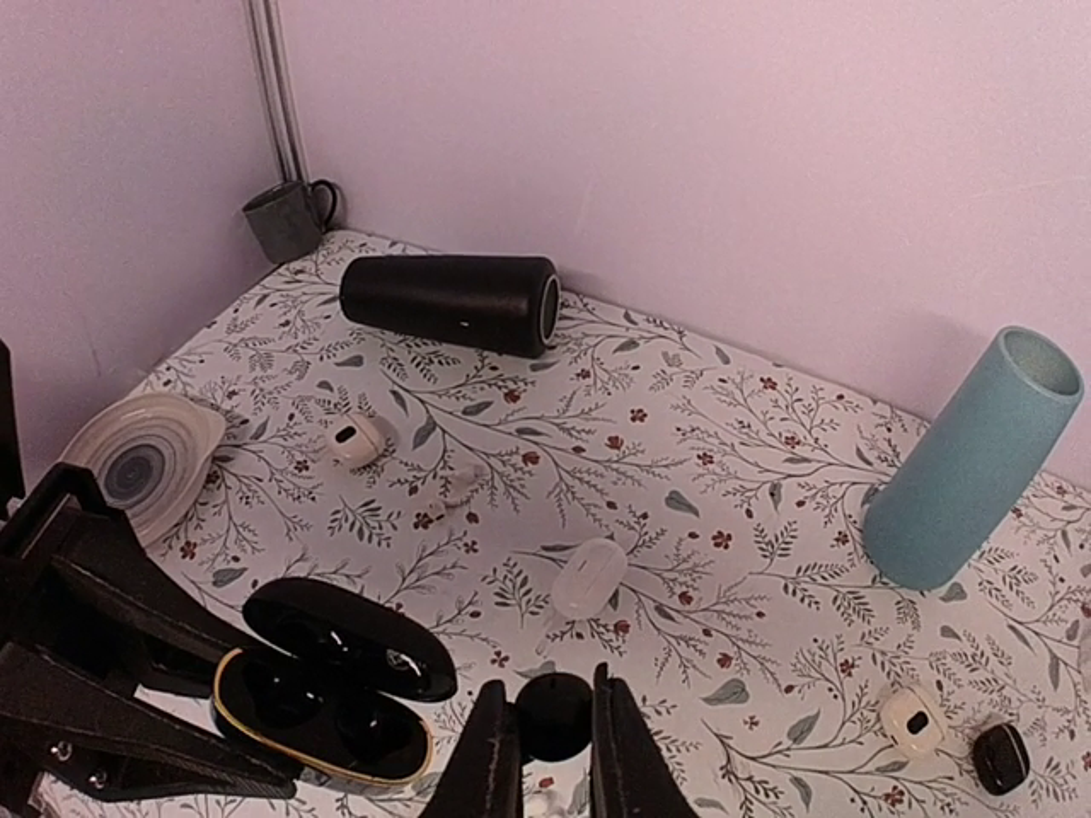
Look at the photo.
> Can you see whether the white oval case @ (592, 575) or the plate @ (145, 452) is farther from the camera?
the plate
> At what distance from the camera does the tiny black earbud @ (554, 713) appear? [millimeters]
81 mm
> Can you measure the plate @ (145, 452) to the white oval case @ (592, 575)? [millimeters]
433 mm
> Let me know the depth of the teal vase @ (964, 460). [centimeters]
31.5 cm
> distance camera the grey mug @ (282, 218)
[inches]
26.3 in
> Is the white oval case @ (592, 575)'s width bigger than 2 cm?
yep
